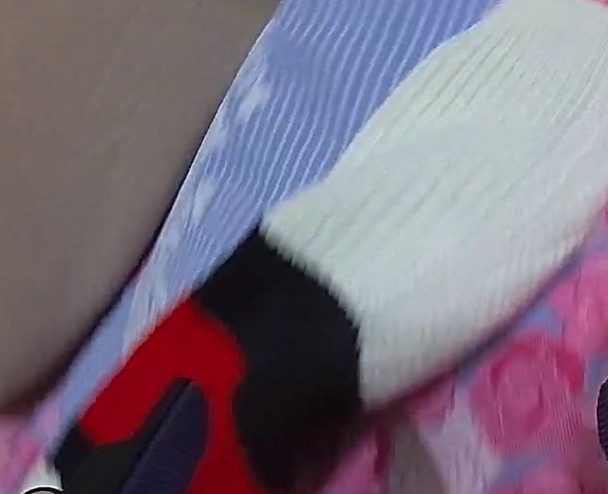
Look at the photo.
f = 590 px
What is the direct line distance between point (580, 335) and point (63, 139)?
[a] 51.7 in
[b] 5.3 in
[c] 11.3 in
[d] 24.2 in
c
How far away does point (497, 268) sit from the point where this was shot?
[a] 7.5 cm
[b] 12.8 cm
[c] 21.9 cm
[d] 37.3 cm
b
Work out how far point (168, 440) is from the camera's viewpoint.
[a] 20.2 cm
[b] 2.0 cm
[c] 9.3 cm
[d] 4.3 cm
c
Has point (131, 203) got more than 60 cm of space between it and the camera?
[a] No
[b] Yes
a
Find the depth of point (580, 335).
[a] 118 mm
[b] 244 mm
a
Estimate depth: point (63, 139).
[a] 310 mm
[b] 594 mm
a
